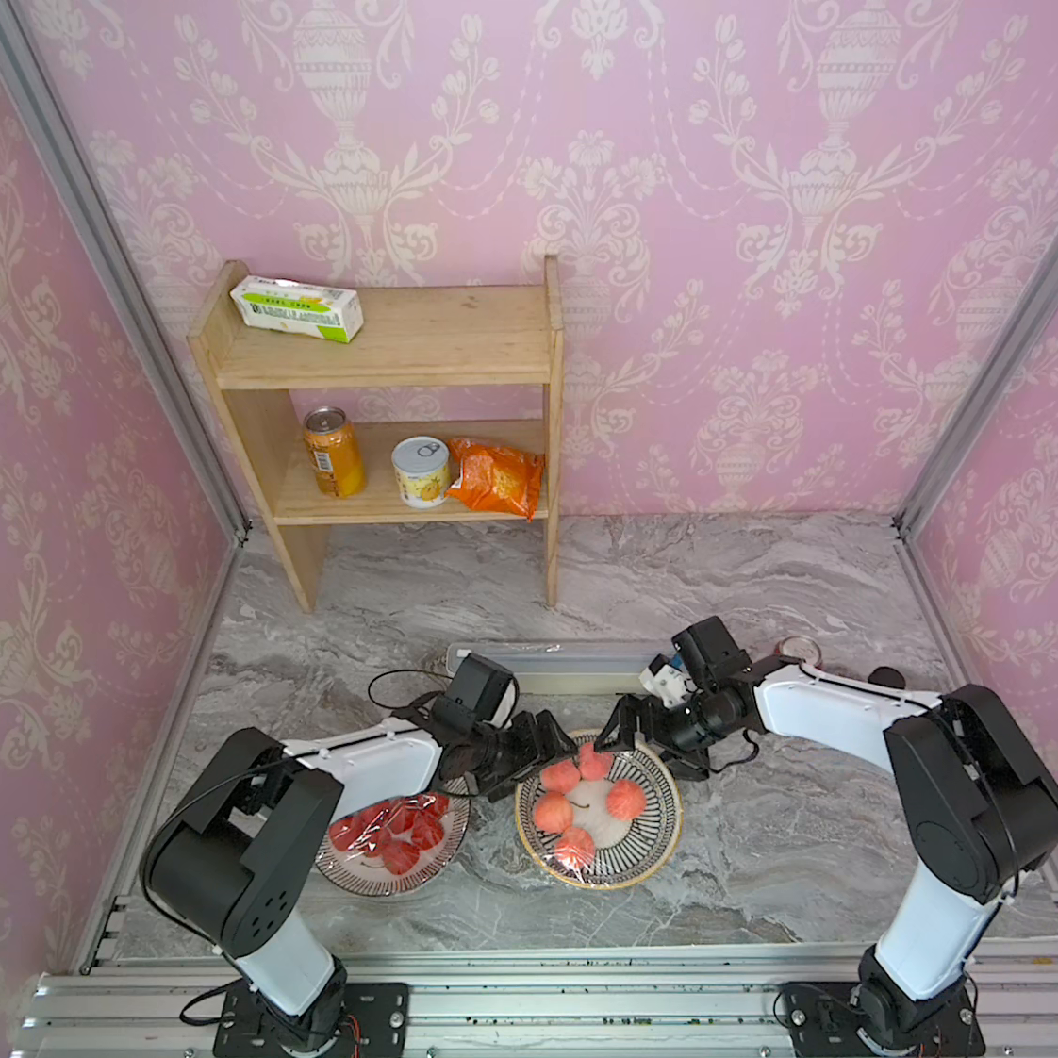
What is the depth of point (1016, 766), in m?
0.50
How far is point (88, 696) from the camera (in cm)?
86.6
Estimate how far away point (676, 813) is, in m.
0.87
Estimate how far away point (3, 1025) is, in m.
0.74
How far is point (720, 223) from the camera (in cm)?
86.9
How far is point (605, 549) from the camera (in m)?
1.19
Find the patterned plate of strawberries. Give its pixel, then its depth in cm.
(391, 849), 83.7 cm
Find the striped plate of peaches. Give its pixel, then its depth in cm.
(600, 818), 88.8 cm
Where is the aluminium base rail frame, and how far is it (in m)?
(503, 1039), 0.748 m
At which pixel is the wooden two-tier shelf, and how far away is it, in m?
(254, 347), 0.821 m
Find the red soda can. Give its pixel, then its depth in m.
(795, 645), 0.928 m
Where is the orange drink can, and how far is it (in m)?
(334, 443), 0.881 m
